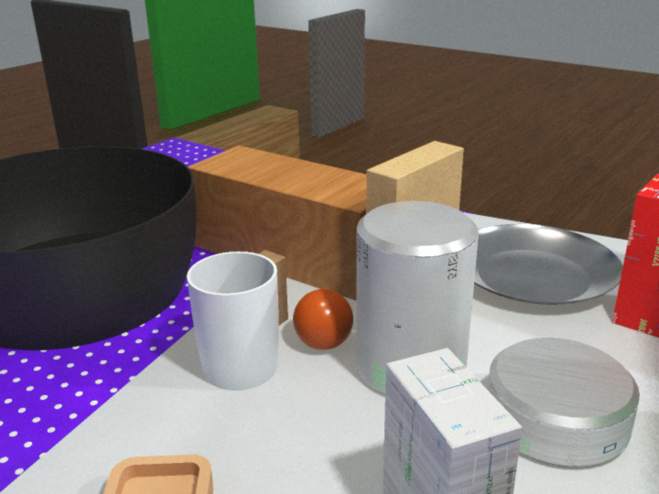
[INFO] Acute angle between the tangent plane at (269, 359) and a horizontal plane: 86 degrees
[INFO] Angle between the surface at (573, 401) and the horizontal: 0 degrees
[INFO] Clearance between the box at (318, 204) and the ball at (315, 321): 0.04 meters
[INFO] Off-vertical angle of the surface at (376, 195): 0 degrees
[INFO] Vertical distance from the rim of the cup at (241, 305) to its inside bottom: 0.07 meters
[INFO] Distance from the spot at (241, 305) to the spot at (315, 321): 0.07 meters
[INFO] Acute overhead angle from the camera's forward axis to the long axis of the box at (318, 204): 55 degrees
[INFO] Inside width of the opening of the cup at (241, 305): 0.05 meters
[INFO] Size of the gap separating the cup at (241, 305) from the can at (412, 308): 0.05 meters
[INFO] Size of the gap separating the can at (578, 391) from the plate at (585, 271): 0.07 meters
